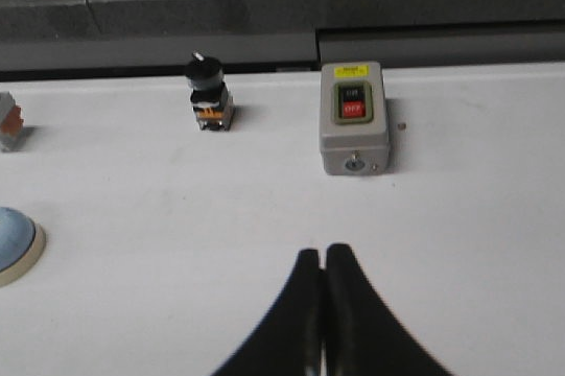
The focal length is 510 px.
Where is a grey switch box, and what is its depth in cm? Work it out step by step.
Position in the image: (353, 111)
Edge pixels: (320, 118), (386, 118)
Span in pixels = 386 - 320 = 66 px
Actual span ≈ 5.6 cm
Depth = focal length · actual span / span in pixels = 510 · 5.6 / 66 = 43.3 cm
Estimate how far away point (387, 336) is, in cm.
7.7
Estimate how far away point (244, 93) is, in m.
0.542
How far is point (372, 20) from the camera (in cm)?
50.7
